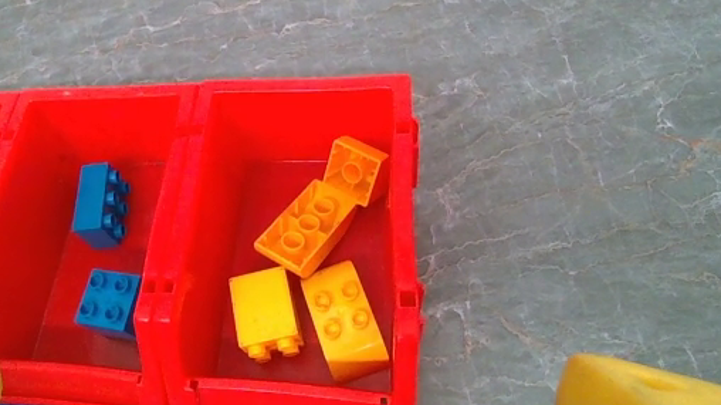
- What forward advance puts the fingertips level with the red plastic three-bin tray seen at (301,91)? Tell me briefly.
- Around 22.8 centimeters forward.
- Estimate how far the red plastic three-bin tray sits to the left or right of the gripper tips. Tell me briefly.
- Close to 1.2 centimeters right.
